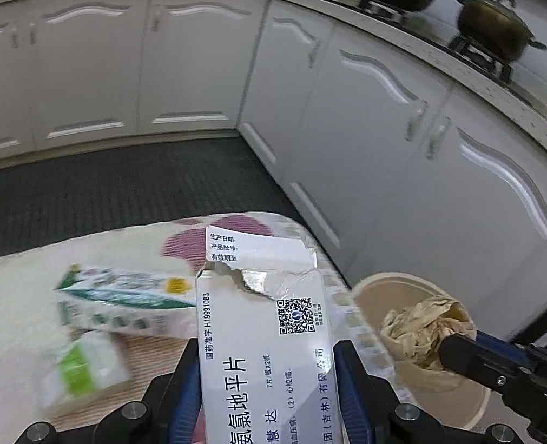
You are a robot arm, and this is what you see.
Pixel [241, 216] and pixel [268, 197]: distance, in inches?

Roughly 34.7in in a straight line.

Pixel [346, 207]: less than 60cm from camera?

nope

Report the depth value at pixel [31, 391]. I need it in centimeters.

Looks like 19.0cm.

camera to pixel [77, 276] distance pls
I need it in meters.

The camera is 0.237m from pixel [77, 276].

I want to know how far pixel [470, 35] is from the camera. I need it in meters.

Around 0.705m.

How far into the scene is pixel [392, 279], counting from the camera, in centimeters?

The camera is 49.0cm from pixel [392, 279].

